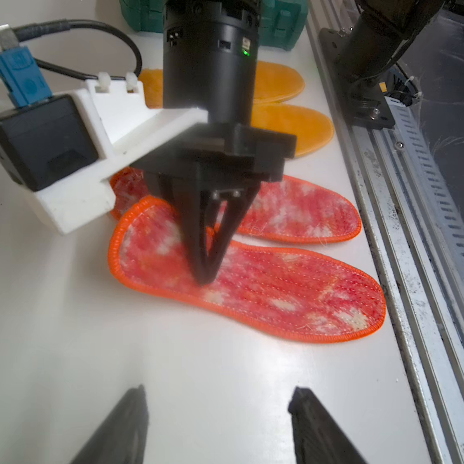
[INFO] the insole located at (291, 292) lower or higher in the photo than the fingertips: higher
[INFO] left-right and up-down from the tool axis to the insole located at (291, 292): 5.9 centimeters to the right / 4.7 centimeters down
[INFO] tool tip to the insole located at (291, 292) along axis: 12.5 centimeters
